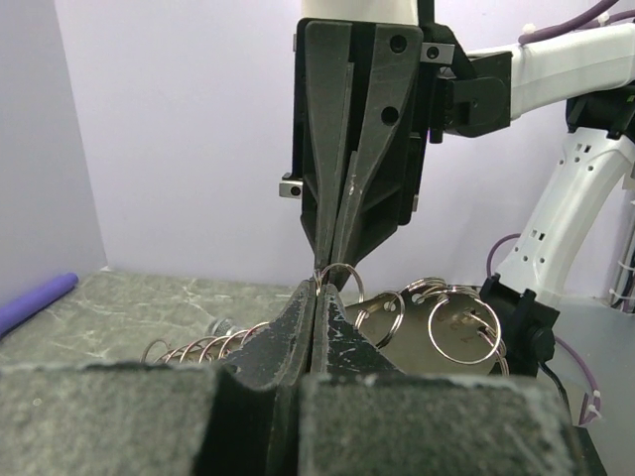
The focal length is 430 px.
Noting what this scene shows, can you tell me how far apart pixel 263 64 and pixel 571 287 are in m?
0.680

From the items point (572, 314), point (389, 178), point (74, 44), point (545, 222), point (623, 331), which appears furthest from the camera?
point (74, 44)

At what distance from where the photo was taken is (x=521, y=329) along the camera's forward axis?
450 millimetres

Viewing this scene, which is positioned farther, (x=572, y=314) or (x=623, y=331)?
(x=572, y=314)

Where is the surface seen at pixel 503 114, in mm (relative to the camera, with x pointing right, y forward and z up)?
(142, 320, 94)

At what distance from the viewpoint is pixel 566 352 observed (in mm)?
605

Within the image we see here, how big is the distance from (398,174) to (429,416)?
194mm

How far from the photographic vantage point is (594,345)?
623 mm

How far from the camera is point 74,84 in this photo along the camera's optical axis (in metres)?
0.808

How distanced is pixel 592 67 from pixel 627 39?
0.144 ft

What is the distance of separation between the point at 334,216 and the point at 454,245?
25.57 inches

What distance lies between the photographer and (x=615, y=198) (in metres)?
0.702

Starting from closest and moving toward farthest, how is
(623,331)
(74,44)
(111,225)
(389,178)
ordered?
(389,178) → (623,331) → (74,44) → (111,225)

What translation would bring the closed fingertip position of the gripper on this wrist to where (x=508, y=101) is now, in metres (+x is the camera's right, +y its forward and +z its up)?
(0.145, 0.170, 0.122)

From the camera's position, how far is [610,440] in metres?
0.456

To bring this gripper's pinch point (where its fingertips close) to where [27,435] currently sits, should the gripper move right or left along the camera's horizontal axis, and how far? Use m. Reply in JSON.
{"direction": "left", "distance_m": 0.022}

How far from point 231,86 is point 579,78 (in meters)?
0.557

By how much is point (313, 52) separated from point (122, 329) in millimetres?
624

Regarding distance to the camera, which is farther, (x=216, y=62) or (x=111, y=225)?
(x=111, y=225)

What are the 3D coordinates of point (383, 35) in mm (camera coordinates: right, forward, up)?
(30, 191, 91)

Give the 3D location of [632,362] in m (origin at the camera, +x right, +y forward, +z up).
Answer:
(0.451, 0.585, -0.178)

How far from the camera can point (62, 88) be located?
786 mm

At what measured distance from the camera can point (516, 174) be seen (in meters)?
0.713

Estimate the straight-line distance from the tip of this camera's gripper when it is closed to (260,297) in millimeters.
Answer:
650

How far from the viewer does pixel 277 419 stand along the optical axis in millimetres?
55

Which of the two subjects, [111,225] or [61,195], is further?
[111,225]

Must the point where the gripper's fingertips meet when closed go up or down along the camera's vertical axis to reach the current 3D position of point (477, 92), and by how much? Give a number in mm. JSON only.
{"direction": "up", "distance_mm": 121}
